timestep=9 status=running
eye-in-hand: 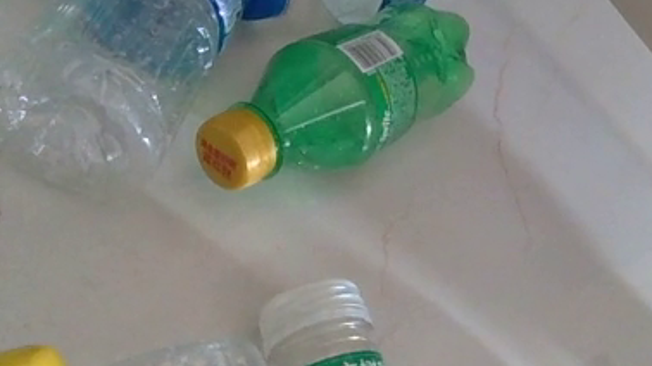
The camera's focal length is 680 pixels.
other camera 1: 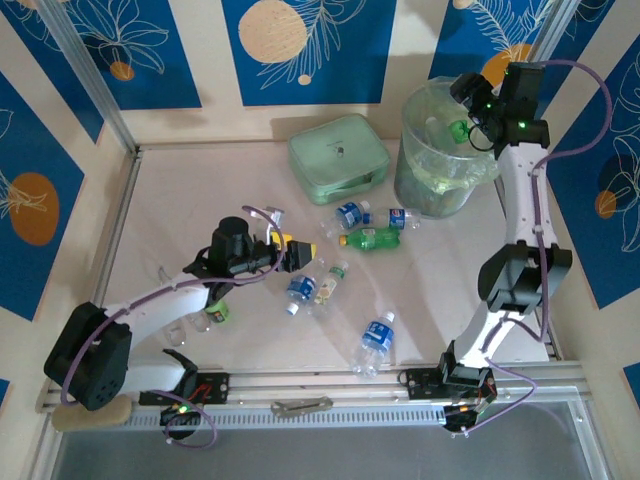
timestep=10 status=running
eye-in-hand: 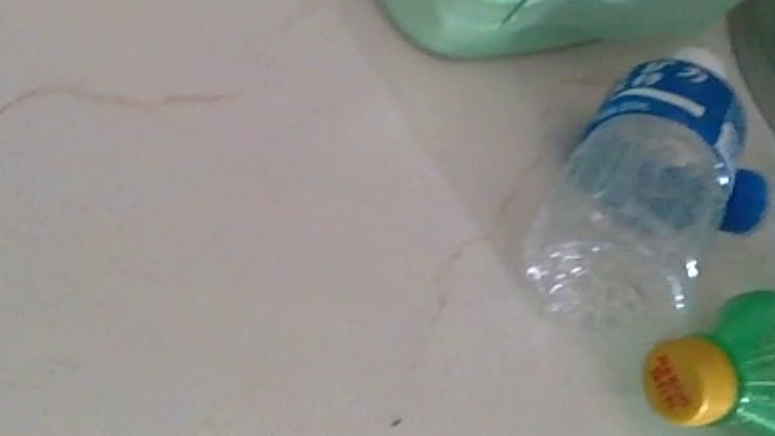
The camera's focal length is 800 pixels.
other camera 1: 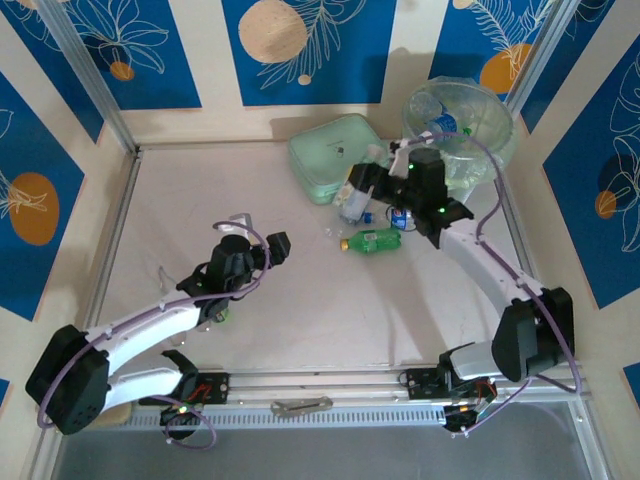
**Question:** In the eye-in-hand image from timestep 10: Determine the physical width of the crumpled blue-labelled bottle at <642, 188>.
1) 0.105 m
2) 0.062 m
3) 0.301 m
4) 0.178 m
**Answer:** 2) 0.062 m

